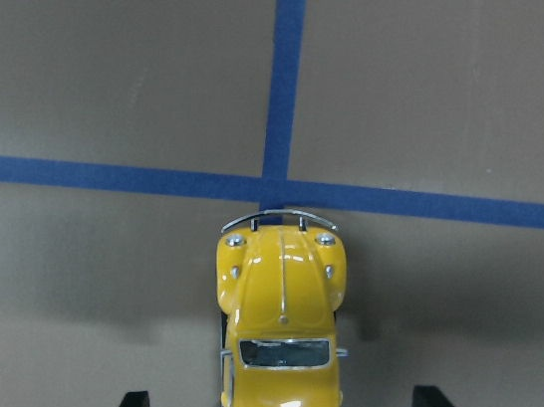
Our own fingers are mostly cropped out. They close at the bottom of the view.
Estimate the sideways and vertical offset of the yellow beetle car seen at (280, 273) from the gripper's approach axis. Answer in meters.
right 0.001, up 0.046
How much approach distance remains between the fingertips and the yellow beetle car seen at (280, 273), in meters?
0.007
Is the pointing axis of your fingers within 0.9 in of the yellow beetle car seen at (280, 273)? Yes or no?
No.
